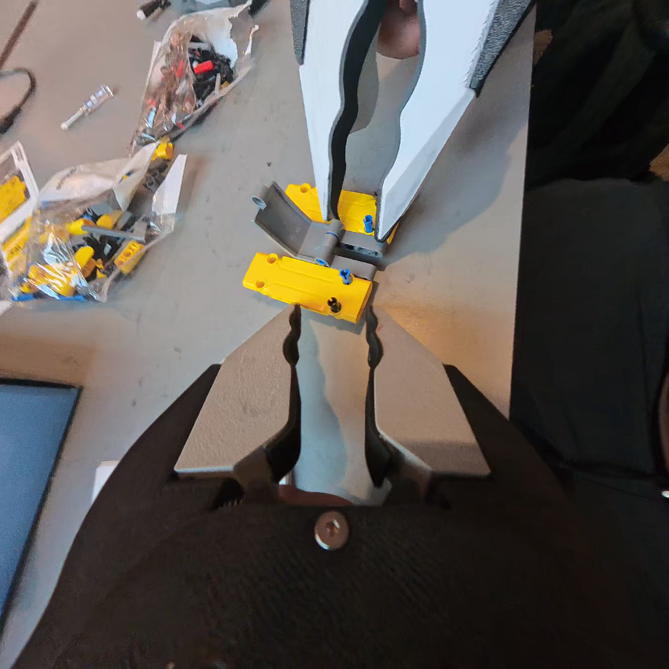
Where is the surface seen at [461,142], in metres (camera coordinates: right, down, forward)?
(0.076, -0.115, 0.169)

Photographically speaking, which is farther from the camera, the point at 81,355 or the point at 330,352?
the point at 81,355

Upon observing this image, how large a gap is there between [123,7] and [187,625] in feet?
1.747

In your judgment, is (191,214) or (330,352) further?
(191,214)

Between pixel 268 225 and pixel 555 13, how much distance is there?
1075 millimetres

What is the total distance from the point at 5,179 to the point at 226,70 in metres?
0.257

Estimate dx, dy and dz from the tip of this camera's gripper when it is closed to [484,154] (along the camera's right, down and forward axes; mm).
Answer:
(87, -90, 11)

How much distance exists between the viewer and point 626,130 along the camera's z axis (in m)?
0.530

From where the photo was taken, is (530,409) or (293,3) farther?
(530,409)

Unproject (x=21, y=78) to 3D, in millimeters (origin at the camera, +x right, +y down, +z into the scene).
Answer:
(-366, -299, 329)

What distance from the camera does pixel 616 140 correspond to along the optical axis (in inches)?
21.61

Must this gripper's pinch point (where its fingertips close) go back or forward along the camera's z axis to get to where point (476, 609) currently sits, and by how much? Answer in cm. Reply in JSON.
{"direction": "back", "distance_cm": 11.1}

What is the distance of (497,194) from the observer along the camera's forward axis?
0.510 ft

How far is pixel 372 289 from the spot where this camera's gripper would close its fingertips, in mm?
25

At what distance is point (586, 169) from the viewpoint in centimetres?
61.3

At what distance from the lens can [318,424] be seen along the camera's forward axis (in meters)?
0.148

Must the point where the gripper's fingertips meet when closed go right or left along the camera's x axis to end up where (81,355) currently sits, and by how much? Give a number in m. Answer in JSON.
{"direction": "left", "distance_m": 0.180}

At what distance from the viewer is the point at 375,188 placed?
175mm

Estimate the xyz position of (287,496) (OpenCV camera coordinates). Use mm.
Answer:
(-24, 81, 141)

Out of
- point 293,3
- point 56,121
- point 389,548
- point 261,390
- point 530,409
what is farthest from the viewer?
point 56,121

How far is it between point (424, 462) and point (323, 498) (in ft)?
0.306

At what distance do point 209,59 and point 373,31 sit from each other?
20.3 centimetres

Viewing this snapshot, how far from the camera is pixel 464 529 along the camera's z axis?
50 mm

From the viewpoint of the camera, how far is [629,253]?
0.213m

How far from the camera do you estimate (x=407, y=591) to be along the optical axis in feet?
0.141

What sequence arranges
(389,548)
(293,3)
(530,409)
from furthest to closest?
1. (530,409)
2. (293,3)
3. (389,548)
